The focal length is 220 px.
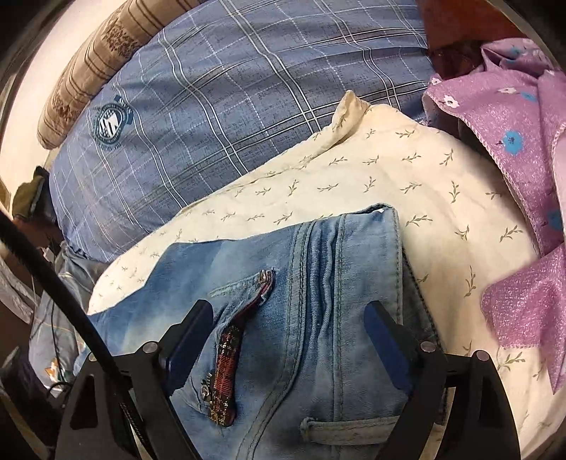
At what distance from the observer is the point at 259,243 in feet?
0.605

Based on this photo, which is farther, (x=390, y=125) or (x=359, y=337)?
(x=390, y=125)

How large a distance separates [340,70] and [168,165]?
14.95 inches

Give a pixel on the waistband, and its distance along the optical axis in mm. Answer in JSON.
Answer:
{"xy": [368, 255], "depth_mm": 133}

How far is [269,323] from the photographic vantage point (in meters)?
0.140

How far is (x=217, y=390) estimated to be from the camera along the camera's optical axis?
4.77 inches

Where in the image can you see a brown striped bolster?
(92, 67)

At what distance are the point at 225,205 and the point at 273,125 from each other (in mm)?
164

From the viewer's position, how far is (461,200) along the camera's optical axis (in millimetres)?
162

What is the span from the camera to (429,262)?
151 mm

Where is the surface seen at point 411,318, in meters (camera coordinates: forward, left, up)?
(0.134, -0.092, -0.057)

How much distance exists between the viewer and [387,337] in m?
0.079

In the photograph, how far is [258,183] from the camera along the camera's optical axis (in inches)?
13.51

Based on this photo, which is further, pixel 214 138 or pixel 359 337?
pixel 214 138

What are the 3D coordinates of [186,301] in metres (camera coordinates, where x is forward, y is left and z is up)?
(0.196, 0.100, -0.060)

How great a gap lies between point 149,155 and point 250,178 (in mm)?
249

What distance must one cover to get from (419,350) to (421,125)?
0.974 ft

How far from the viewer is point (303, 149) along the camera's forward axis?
336 millimetres

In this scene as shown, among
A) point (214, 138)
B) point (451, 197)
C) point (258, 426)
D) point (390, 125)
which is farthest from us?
point (214, 138)
